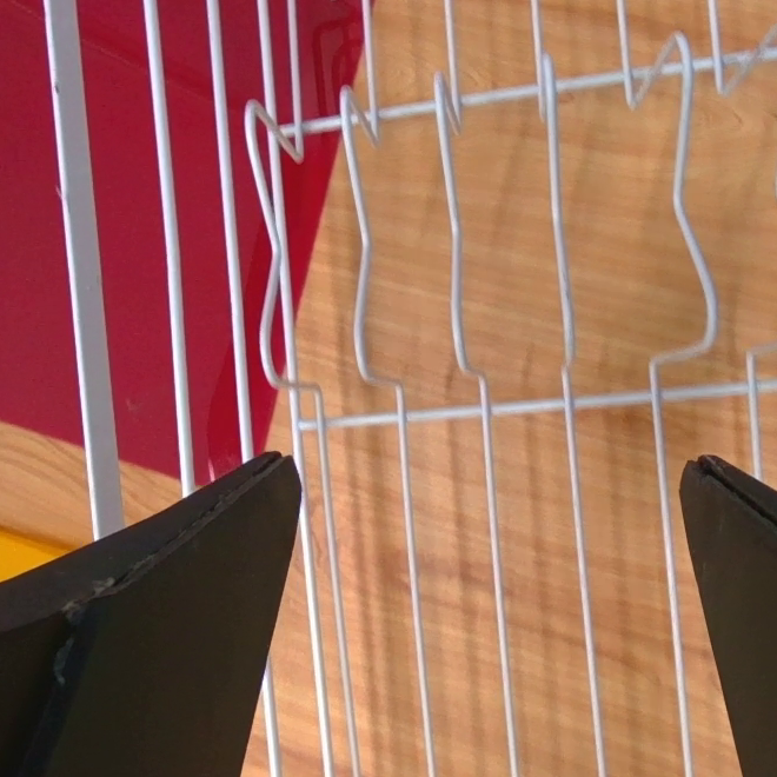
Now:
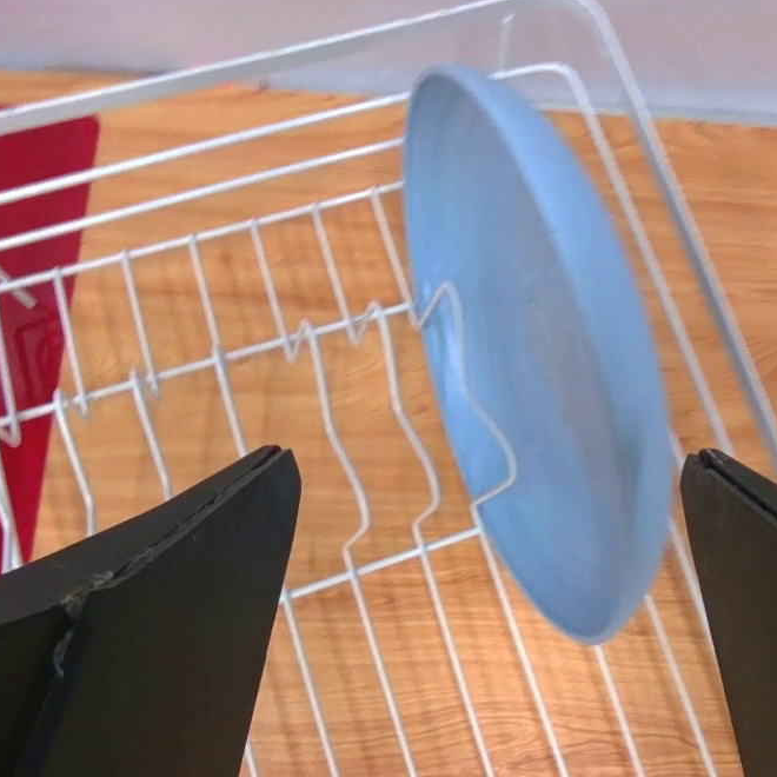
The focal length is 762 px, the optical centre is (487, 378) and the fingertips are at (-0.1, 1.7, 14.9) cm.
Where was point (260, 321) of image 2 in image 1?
[594, 49]
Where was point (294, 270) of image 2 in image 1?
out of view
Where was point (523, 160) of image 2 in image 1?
out of view
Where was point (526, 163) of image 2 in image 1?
out of view
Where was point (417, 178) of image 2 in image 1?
out of view
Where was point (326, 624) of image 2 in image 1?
[608, 444]
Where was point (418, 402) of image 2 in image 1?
out of view
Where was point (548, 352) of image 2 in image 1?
out of view
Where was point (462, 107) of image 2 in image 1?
out of view
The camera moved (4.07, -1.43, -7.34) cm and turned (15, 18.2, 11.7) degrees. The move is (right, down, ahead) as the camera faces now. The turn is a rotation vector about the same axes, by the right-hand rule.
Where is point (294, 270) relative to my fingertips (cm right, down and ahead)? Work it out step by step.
Match in image 1: out of view, so can't triangulate
Estimated depth ~ 38.0 cm
Right of the camera = (x - centre x) * depth / focal length = (294 - 487) * 38.0 / 762 = -9.6 cm
Down from the camera = (y - centre y) * depth / focal length = (270 - 378) * 38.0 / 762 = -5.4 cm
From the fingertips = (right, down, depth) - fingertips = (-9.6, -5.4, 38.0) - (-0.1, 1.7, 14.9) = (-9.5, -7.1, 23.1) cm
Between the fingers? no
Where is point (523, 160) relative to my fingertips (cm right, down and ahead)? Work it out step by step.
Match in image 1: out of view, so can't triangulate
Estimated depth ~ 19.9 cm
Right of the camera = (x - centre x) * depth / focal length = (523 - 487) * 19.9 / 762 = 0.9 cm
Down from the camera = (y - centre y) * depth / focal length = (160 - 378) * 19.9 / 762 = -5.7 cm
From the fingertips = (right, down, depth) - fingertips = (0.9, -5.7, 19.9) - (-0.1, 1.7, 14.9) = (1.0, -7.4, 5.0) cm
Between the fingers? no
